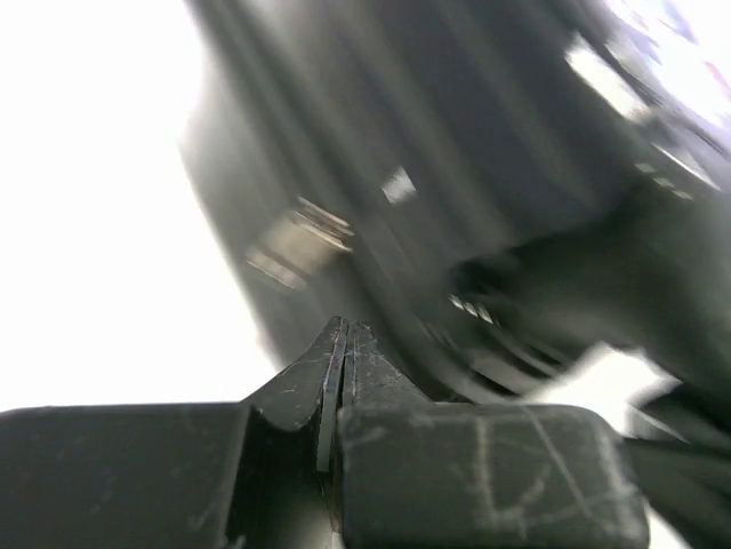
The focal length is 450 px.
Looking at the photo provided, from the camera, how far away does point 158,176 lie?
28.7 cm

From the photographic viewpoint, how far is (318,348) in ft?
0.386

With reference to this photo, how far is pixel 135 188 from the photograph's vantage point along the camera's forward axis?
0.906ft

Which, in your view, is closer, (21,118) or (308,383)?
(308,383)

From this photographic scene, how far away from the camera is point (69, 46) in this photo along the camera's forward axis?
293 millimetres

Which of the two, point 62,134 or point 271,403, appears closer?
point 271,403

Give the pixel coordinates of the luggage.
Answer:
(457, 137)

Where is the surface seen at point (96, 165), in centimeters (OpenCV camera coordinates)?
(-16.5, -7.0, 26.8)

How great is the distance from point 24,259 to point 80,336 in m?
0.049

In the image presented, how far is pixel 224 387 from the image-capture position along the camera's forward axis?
0.254m

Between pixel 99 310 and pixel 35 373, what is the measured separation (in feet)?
0.135

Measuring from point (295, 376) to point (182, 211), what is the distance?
8.94 inches

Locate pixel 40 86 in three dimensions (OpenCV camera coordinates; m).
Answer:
(-0.201, -0.119, 0.271)

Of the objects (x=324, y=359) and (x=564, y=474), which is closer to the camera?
(x=564, y=474)

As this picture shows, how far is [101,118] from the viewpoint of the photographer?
0.283 m

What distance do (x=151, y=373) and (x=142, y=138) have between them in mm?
157

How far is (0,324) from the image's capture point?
0.684 ft

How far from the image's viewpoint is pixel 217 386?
9.90 inches
